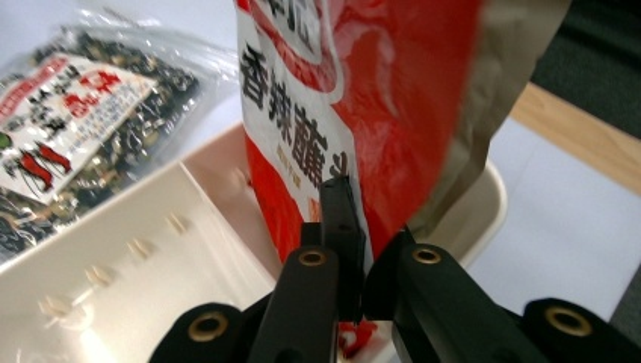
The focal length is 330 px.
(1) The point at x=132, y=17: how much farther than the point at x=511, y=297? Roughly is fine. Answer in a sentence.
Solution: Measured from the camera, the point at x=132, y=17 sits behind the point at x=511, y=297 by 12cm.
(2) Compute the depth of the point at x=271, y=192 in camera coordinates. Roughly is fine. Answer in a sentence.
Solution: The camera sees the point at x=271, y=192 at a depth of 17cm.
(3) Guess how far the point at x=418, y=339 is from the lens. Roughly is fine. Answer in a sentence.
Solution: The z-distance from the camera to the point at x=418, y=339 is 7cm.
(4) Figure out the depth difference between the point at x=77, y=251 and the closer point at x=349, y=217
Roughly is fine. Answer in a sentence.
Solution: Measured from the camera, the point at x=77, y=251 sits behind the point at x=349, y=217 by 9cm.
(5) Tell me the distance between the camera and the point at x=552, y=282. Roughly is fine. Answer in a sentence.
Solution: From where the picture was taken, the point at x=552, y=282 is about 21cm away.
